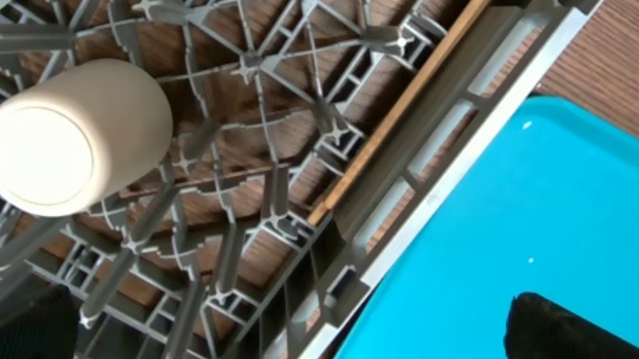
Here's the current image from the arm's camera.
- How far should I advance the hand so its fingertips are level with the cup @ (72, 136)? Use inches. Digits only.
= 4.1
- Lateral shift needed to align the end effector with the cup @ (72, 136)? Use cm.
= left by 9.4
